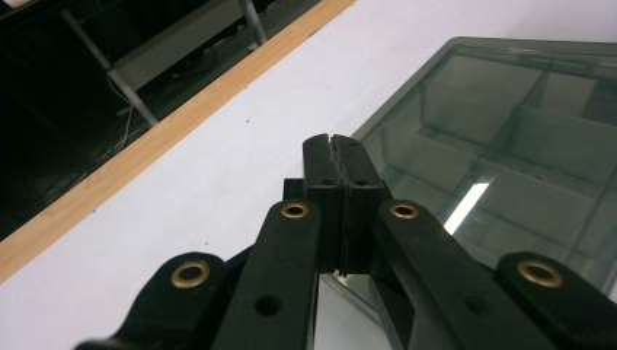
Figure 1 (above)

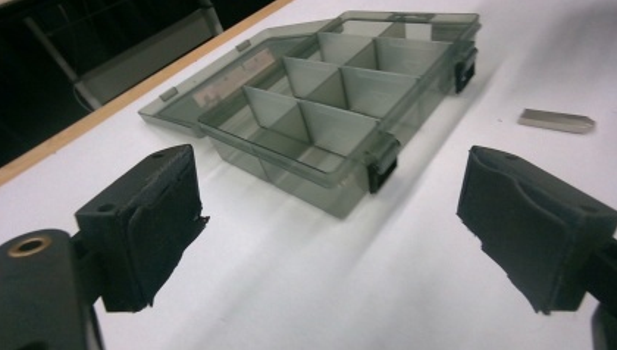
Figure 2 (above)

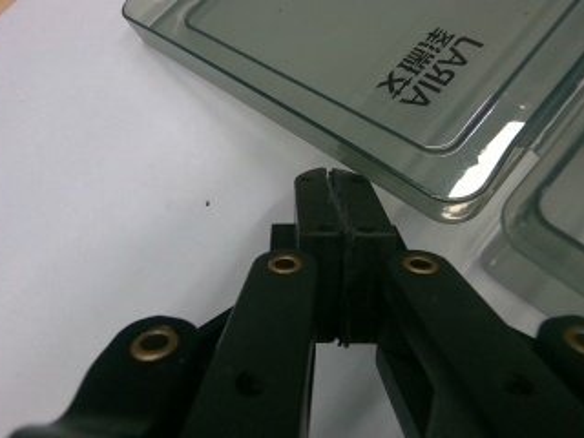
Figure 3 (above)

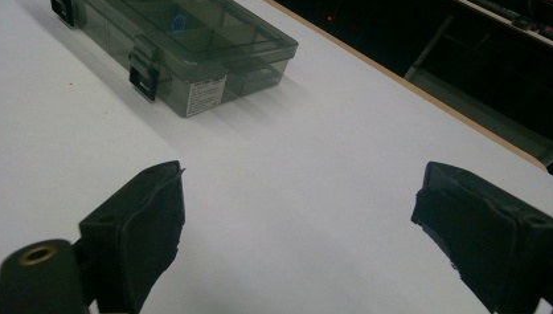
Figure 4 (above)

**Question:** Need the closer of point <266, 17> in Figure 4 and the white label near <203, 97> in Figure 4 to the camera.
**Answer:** The white label near <203, 97> in Figure 4

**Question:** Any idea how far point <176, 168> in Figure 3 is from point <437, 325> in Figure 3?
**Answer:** 0.097 m

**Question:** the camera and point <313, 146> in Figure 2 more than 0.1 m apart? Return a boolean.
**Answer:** True

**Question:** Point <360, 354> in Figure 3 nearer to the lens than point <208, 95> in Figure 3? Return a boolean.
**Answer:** True

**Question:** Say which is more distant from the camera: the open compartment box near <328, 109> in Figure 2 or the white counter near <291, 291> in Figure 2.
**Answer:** The open compartment box

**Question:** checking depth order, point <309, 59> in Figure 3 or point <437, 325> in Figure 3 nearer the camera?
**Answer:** Point <437, 325> in Figure 3

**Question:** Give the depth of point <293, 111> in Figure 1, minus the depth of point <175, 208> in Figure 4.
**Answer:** 0.231 m

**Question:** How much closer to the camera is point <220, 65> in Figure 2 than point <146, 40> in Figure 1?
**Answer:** 1.249 m

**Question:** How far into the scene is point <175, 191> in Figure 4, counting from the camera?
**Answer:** 0.082 m

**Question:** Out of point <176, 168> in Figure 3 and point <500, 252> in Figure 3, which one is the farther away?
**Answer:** Point <176, 168> in Figure 3

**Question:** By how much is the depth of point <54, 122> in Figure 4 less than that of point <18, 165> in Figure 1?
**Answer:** 1.305 m

